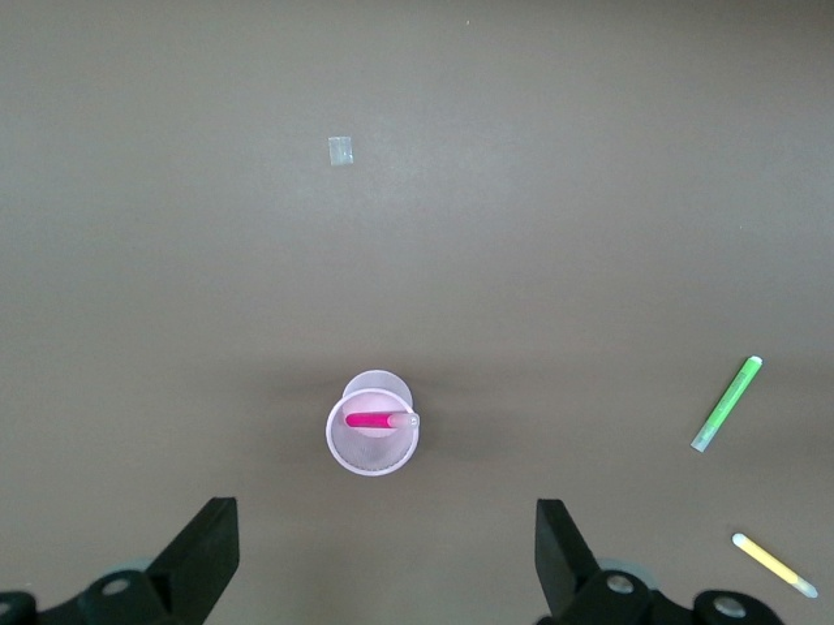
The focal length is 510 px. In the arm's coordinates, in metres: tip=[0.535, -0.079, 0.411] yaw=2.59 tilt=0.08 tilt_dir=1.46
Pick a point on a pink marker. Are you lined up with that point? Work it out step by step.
Pink marker: pixel (375, 421)
Spot straight below the gripper: (400, 315)
Error right in the image ≈ -0.027 m
Error up in the image ≈ -0.105 m
Image right, in the arm's axes = (cos(yaw), sin(yaw)) = (cos(2.59), sin(2.59)) = (-0.852, 0.524)
Image up, in the arm's axes = (-sin(yaw), cos(yaw)) = (-0.524, -0.852)
Move = error right * image right + error up * image up = -0.027 * (-0.852, 0.524) + (-0.105) * (-0.524, -0.852) = (0.078, 0.075) m
Target = tip + move = (0.535, -0.079) + (0.078, 0.075) = (0.613, -0.004) m
Length of the move = sqrt(0.078^2 + 0.075^2) = 0.108 m
Lined up (within 0.02 m)? 0.108 >= 0.02, so no
